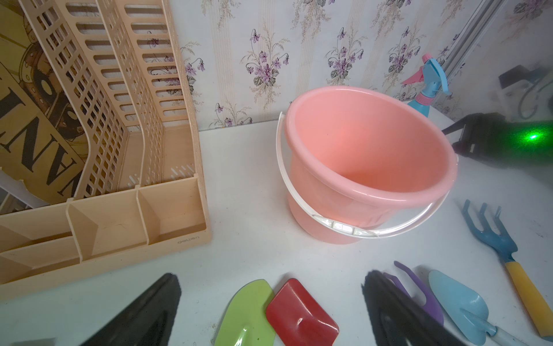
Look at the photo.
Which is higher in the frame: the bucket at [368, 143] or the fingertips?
The bucket at [368, 143]
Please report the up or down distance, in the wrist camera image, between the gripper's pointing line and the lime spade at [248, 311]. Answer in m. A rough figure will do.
Down by 0.20 metres
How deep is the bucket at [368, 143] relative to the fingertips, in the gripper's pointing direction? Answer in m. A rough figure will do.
0.28 metres
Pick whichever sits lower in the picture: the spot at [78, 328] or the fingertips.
The spot at [78, 328]
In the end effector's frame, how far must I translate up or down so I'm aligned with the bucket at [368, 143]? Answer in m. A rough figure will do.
Down by 0.03 metres
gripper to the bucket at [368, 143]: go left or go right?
Right
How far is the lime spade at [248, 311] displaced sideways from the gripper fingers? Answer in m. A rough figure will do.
Left by 0.03 metres
